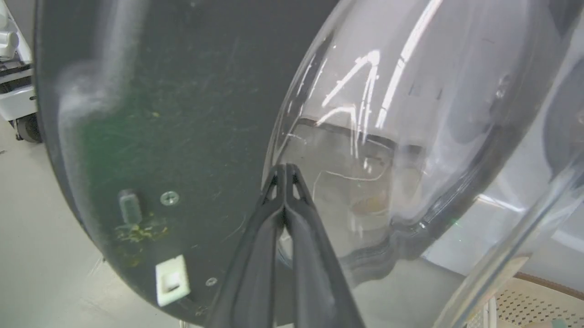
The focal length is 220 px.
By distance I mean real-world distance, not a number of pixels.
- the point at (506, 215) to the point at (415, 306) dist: 0.287 m.
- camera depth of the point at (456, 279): 0.537 m.
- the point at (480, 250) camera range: 0.459 m.
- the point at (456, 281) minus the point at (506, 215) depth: 0.145 m.
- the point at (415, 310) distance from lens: 0.497 m.
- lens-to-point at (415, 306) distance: 0.505 m.
